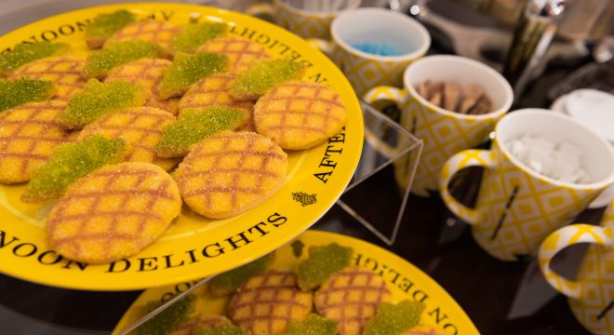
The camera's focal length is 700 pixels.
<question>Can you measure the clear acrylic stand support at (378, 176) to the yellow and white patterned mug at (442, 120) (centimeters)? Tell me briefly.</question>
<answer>Estimated: 9.0 cm.</answer>
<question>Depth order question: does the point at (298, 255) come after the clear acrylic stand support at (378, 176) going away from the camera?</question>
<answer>No</answer>
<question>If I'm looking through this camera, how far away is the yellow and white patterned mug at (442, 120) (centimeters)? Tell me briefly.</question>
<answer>About 48.3 cm.</answer>
